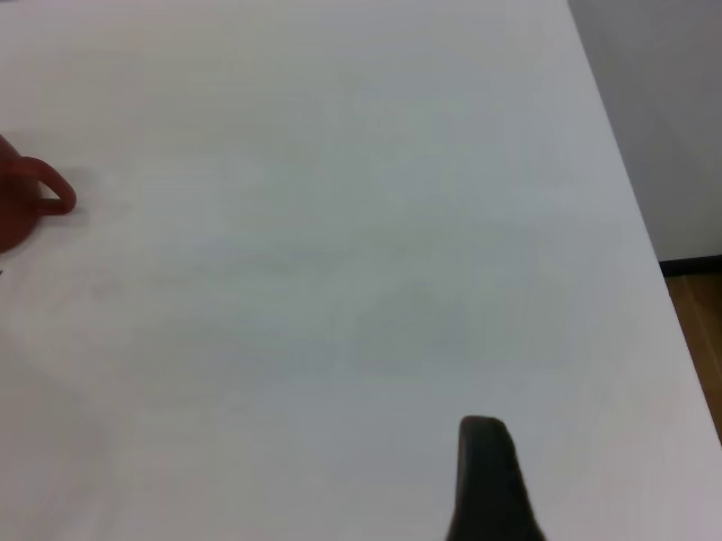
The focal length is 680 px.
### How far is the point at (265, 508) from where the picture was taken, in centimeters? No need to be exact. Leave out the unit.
46

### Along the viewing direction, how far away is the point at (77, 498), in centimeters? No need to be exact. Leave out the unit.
47

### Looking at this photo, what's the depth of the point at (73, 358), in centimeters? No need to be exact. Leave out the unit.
52

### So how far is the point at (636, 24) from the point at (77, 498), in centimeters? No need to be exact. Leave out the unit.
82

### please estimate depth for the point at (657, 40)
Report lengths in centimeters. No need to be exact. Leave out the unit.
90

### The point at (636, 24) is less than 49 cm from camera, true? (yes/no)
No

